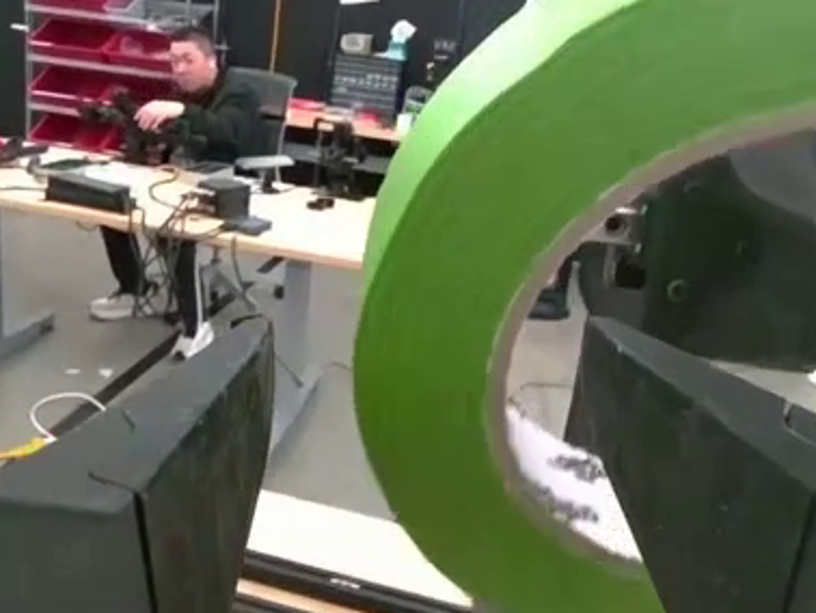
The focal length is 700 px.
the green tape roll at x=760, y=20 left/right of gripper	right
